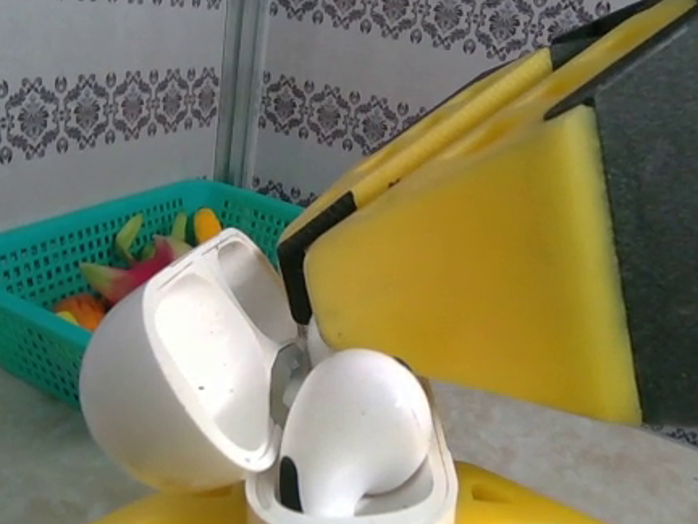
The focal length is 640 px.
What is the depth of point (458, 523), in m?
0.068
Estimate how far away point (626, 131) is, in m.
0.064
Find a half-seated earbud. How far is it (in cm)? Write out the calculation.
Pixel: (359, 426)
Edges: (286, 419), (425, 454)
Apparent size = √((425 − 286)² + (454 − 419)²) = 143 px
Physical size ≈ 1.4 cm
Depth = focal length × physical size ÷ apparent size = 640 × 1.4 ÷ 143 = 6.3 cm
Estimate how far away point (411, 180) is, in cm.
8.5
